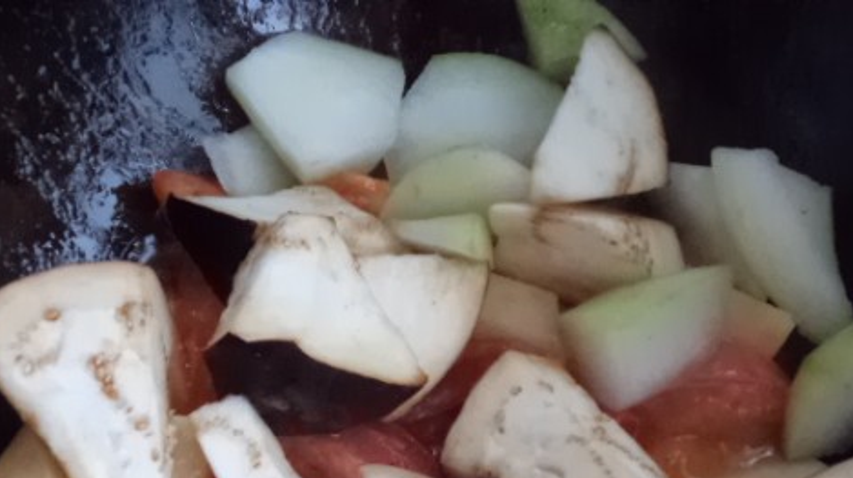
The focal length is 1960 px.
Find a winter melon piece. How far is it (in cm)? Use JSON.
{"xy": [473, 109], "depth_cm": 39.9}
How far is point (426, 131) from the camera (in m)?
0.40
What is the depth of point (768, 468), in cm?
37.1
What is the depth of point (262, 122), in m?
0.39
